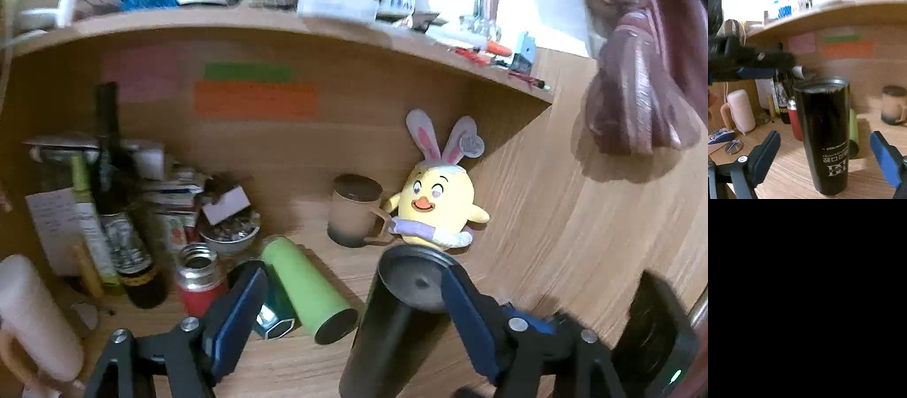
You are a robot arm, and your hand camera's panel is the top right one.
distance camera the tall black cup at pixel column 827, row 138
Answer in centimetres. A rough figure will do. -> 13
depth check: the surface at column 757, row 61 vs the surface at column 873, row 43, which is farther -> surface at column 873, row 43
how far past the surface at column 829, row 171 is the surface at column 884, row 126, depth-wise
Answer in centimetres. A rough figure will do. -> 22
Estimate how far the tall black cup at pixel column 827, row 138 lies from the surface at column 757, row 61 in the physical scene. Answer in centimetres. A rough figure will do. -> 10
